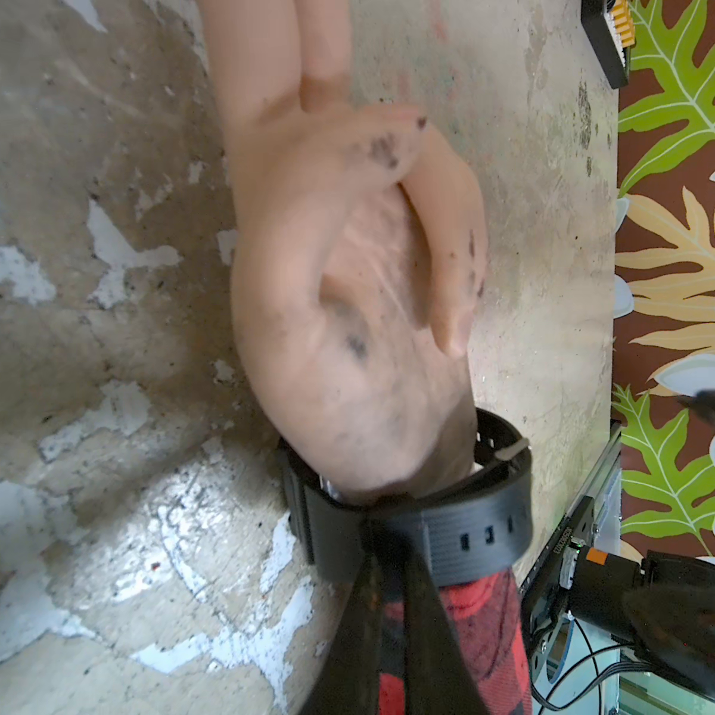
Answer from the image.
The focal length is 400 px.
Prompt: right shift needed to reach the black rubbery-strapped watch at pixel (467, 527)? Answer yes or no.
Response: Yes.

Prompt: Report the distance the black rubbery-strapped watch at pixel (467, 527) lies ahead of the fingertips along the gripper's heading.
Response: Approximately 0.007 metres.

